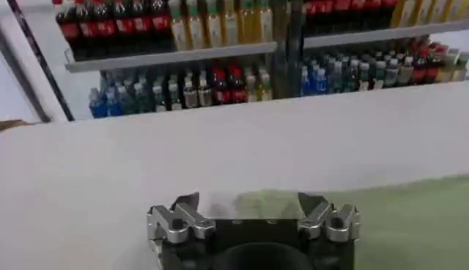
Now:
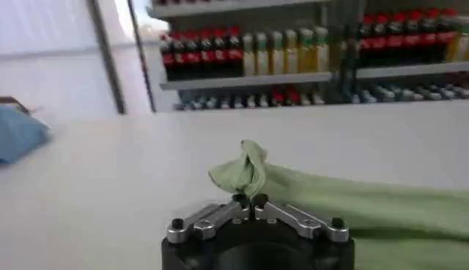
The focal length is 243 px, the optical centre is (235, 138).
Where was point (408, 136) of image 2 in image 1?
[379, 157]
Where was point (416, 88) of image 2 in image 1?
[363, 56]
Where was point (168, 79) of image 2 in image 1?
[76, 58]
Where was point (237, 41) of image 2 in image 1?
[159, 5]
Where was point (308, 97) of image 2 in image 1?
[252, 72]
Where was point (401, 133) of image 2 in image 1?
[368, 150]
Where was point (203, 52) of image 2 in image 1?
[118, 21]
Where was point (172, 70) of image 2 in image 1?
[78, 45]
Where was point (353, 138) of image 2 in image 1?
[304, 167]
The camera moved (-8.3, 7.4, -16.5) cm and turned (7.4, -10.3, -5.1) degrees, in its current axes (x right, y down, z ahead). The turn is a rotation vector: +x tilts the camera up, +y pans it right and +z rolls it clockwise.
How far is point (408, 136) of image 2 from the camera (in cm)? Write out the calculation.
Same point in image 1: (379, 157)
Lens distortion: small
With the camera's turn undone = (379, 157) rotated by (-7.4, 10.3, 5.1) degrees = (446, 211)
Parallax in y = 211 - 136 = 75 px
Pixels from centre = 211 - 138 = 73 px
Depth = (focal length · move down - pixels from centre · move ahead) / parallax = (243 · 7.4 - 73 · (-16.5)) / 75 = (1798.2 - (-1204.5)) / 75 = 3002.7 / 75 = 40.0 cm
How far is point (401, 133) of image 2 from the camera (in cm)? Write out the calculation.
Same point in image 1: (368, 150)
Lens distortion: small
With the camera's turn undone = (368, 150) rotated by (-7.4, 10.3, 5.1) degrees = (432, 201)
Parallax in y = 201 - 133 = 68 px
Pixels from centre = 201 - 138 = 63 px
Depth = (focal length · move down - pixels from centre · move ahead) / parallax = (243 · 7.4 - 63 · (-16.5)) / 68 = (1798.2 - (-1039.5)) / 68 = 2837.7 / 68 = 41.7 cm
